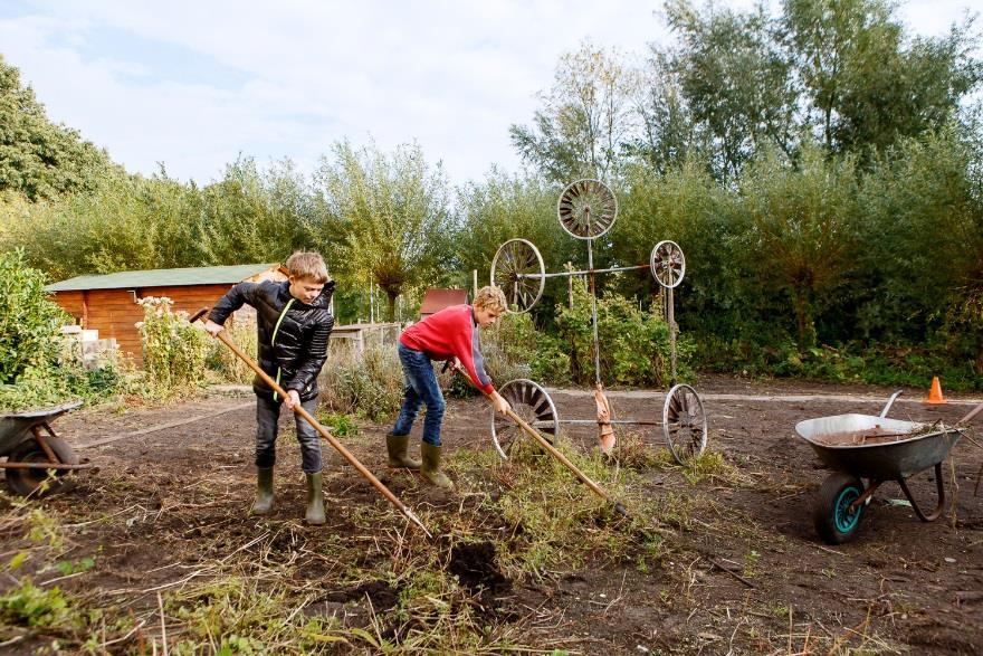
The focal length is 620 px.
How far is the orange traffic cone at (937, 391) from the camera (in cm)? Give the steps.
Endpoints: (934, 376), (942, 404)
Physical size ≈ 34.0 cm
Size in the image = √((942 − 934)² + (404 − 376)²) = 29 px
Distance = focal length × physical size ÷ size in the image = 620 × 34.0 ÷ 29 = 726.9 cm
